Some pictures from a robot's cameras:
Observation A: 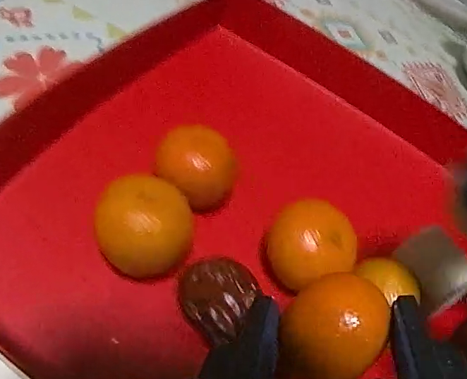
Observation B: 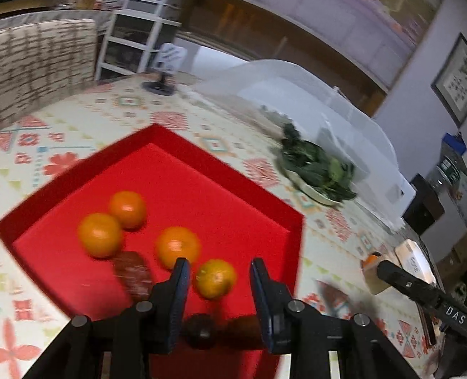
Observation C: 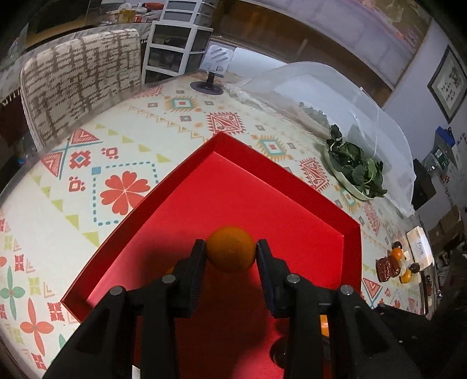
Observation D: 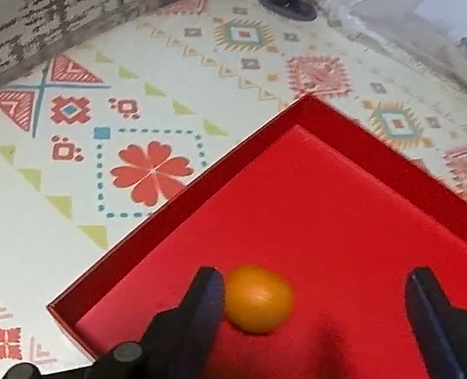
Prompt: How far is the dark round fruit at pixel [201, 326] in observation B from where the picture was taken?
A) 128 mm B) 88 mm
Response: A

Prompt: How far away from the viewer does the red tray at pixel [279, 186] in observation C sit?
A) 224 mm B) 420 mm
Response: A

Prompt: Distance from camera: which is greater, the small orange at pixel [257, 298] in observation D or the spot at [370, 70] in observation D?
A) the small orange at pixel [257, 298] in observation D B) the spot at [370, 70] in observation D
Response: B

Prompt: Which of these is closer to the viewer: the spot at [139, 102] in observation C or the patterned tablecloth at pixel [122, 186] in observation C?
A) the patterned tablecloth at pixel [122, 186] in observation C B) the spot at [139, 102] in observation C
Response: A

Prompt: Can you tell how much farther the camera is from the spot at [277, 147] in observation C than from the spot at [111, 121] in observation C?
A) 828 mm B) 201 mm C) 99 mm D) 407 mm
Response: C

